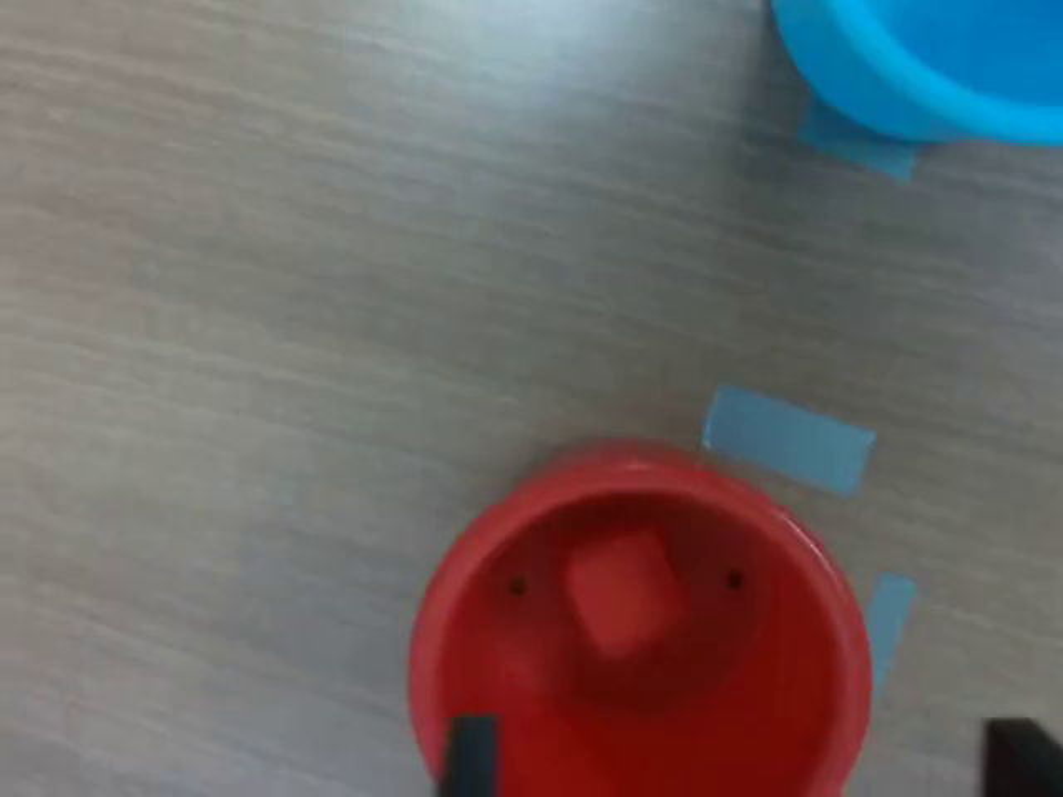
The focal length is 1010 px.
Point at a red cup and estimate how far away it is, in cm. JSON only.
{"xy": [499, 664], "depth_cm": 27.0}
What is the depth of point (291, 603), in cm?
29.1
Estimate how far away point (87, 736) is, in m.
0.300
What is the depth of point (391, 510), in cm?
28.5
